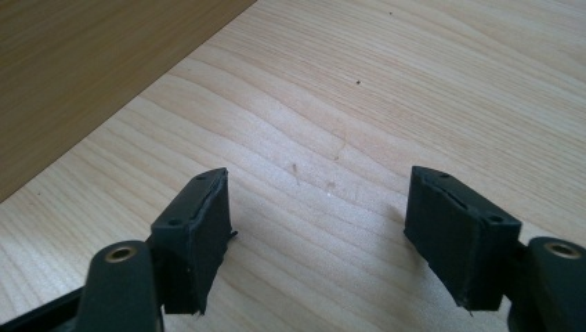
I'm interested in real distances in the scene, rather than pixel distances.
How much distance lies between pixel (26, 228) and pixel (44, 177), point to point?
0.8 inches.

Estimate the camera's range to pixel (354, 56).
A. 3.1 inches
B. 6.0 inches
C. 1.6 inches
B.

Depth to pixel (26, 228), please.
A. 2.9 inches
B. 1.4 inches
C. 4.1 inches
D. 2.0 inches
C.

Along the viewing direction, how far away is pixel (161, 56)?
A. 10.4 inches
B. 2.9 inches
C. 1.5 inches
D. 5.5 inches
D.

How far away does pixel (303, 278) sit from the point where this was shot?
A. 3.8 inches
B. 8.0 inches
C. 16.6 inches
A.

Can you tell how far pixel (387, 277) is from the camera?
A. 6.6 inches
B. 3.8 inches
B.

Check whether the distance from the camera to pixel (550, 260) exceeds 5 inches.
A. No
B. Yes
A.

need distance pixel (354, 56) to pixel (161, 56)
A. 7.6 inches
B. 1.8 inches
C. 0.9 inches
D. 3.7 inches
D.

